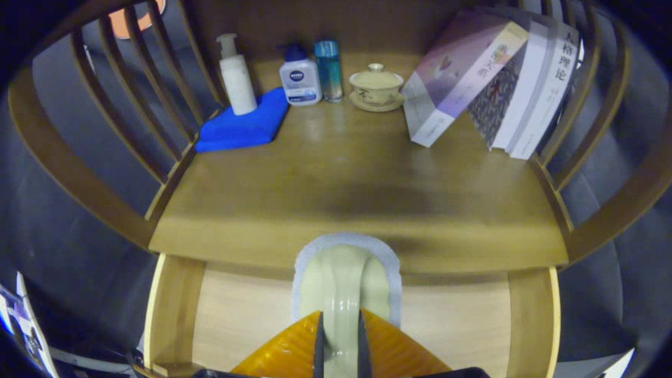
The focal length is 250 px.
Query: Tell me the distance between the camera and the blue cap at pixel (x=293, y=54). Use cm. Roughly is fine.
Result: 32 centimeters
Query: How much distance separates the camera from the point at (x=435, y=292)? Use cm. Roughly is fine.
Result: 29 centimeters
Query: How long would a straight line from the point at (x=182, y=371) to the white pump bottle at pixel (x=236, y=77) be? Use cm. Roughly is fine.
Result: 52 centimeters
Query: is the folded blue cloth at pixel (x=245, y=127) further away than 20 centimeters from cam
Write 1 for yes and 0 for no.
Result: 1
